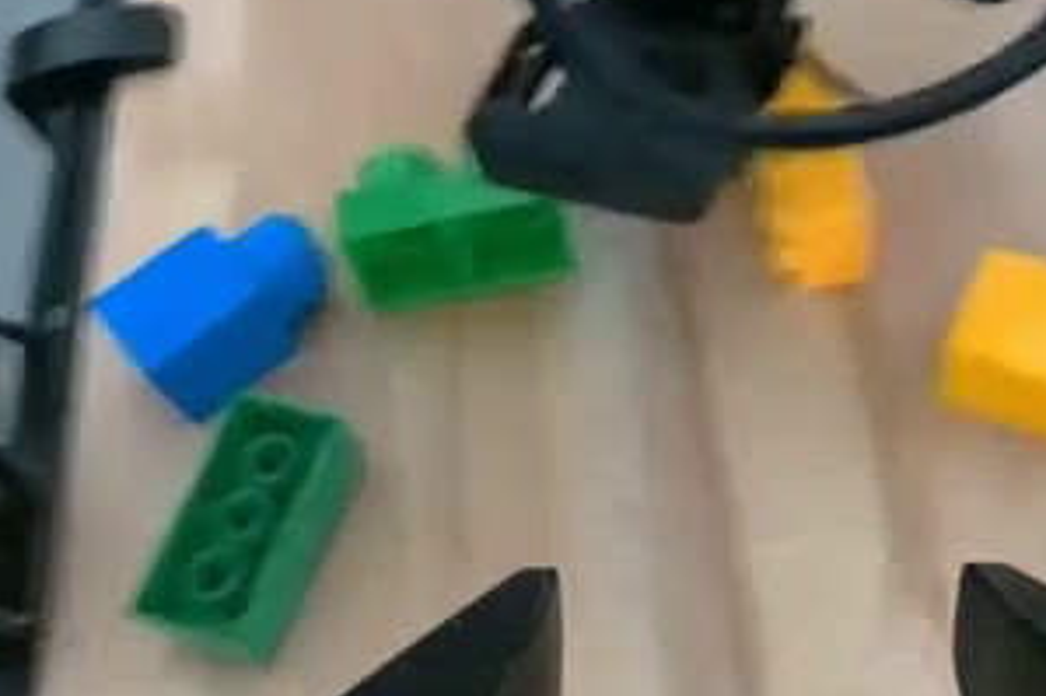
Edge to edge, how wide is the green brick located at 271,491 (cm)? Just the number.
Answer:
3.7
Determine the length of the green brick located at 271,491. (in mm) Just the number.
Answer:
65
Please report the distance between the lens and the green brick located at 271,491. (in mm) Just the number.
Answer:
285
